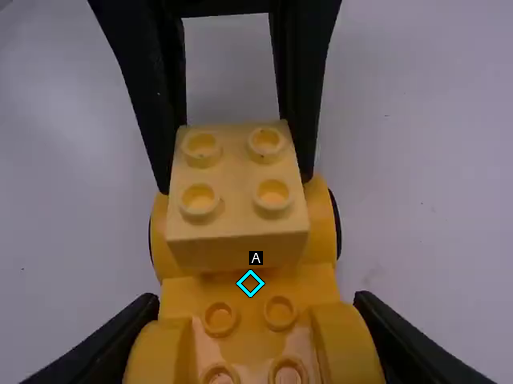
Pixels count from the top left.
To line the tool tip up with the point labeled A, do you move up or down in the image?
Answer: up
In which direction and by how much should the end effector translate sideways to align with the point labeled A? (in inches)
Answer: left 0.1 inches
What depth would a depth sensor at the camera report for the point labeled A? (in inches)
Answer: 3.6 inches
